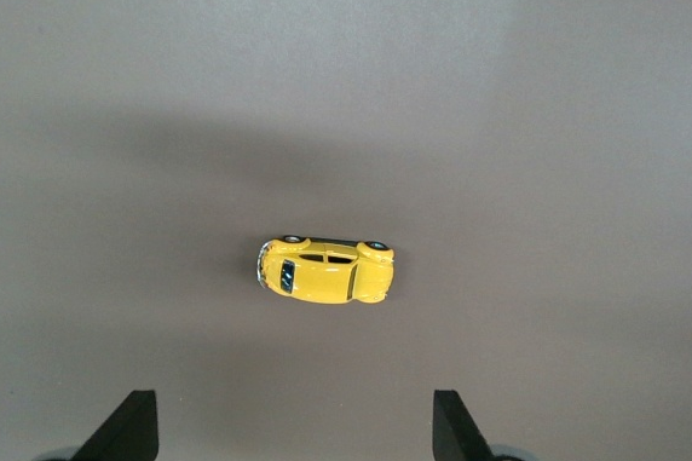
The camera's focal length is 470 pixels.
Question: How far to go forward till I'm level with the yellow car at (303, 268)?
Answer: 0.192m

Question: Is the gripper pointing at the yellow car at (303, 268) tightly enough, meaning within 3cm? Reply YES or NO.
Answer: YES

